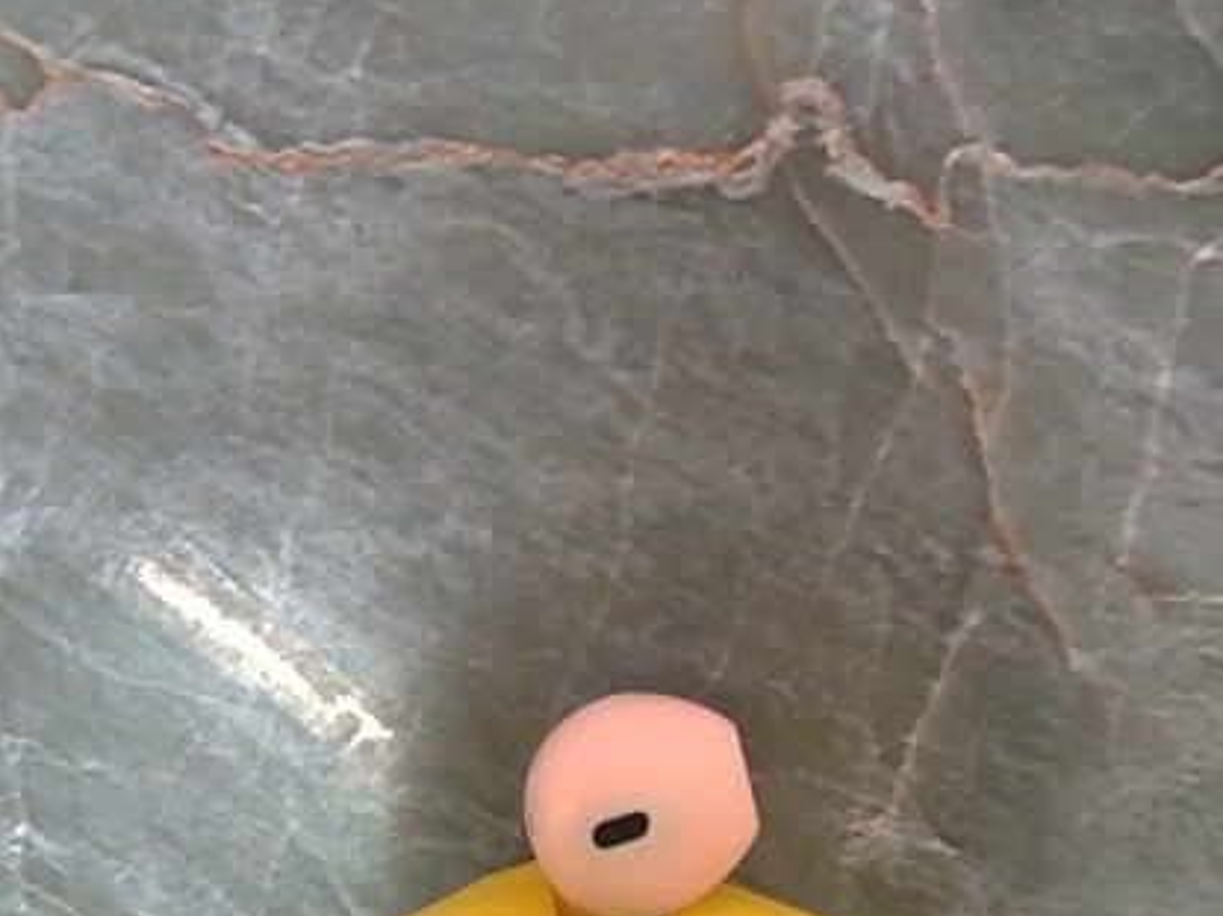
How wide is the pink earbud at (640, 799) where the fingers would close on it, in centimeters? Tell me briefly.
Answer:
In reality, the pink earbud at (640, 799) is 1.6 cm wide.
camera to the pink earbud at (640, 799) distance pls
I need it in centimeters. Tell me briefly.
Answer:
The pink earbud at (640, 799) is at a depth of 7.9 cm.
